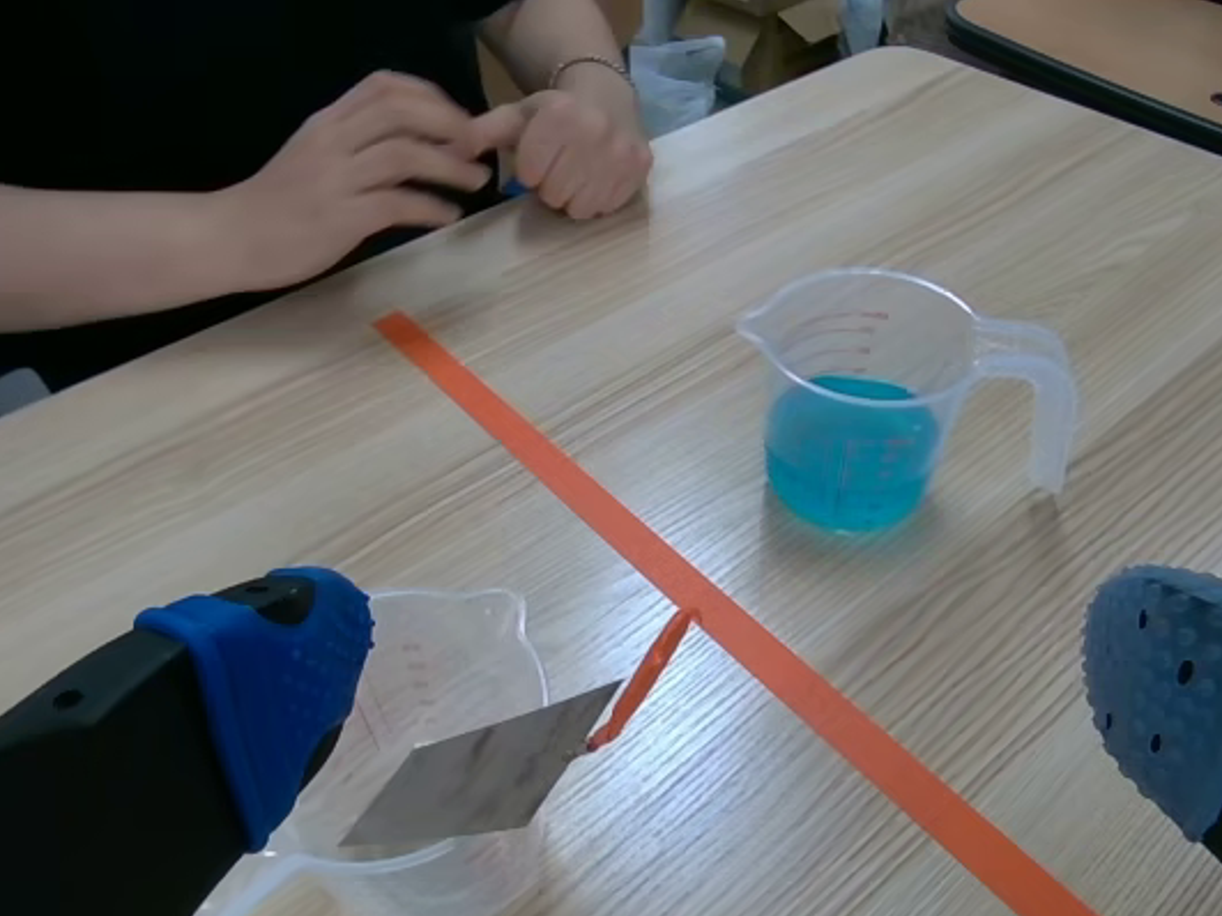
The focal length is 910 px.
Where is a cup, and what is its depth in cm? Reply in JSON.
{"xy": [875, 353], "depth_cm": 41.9}
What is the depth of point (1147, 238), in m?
0.564
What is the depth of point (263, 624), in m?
0.092
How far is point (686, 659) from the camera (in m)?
0.371
